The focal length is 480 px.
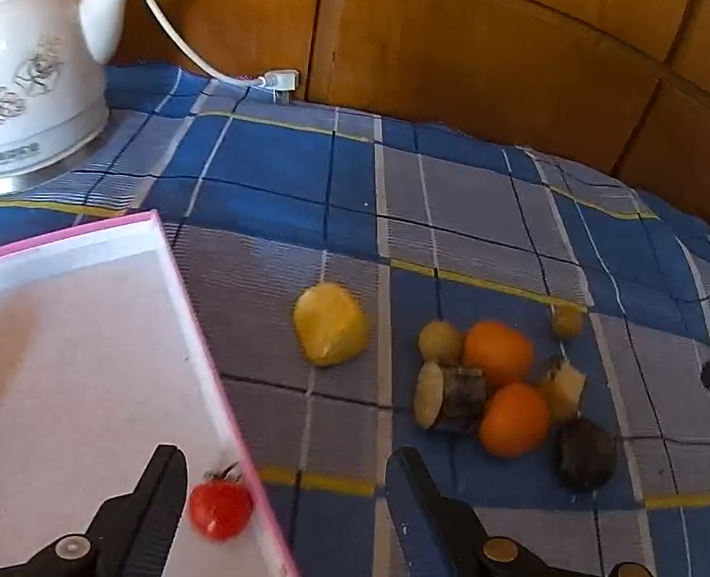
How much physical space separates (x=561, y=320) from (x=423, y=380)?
0.426 feet

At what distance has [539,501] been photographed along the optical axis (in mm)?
225

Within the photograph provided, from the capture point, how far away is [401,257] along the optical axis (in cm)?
32.7

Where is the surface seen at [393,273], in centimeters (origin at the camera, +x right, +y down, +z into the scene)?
(2.6, -1.0, 31.4)

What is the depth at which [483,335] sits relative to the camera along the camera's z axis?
10.11 inches

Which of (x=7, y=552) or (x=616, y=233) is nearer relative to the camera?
(x=7, y=552)

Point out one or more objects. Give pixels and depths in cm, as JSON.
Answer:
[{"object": "table", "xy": [442, 164], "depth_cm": 42.7}, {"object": "kettle", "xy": [10, 78], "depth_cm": 23.9}, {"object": "yellow fruit", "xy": [331, 325], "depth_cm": 24.4}, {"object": "tomato", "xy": [221, 508], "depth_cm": 16.3}]

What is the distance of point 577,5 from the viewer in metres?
0.390

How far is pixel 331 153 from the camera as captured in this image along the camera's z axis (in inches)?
15.61

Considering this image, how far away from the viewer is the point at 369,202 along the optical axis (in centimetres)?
36.0

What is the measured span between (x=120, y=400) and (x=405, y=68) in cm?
41.8

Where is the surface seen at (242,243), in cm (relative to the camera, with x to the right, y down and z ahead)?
(-7.1, -3.0, 29.8)

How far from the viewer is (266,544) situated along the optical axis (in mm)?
168

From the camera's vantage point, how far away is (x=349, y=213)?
1.133ft

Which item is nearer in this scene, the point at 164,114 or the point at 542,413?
the point at 542,413

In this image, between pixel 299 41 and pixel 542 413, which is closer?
pixel 542 413

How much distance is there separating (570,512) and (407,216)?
0.781 feet

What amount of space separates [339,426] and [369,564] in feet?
0.233
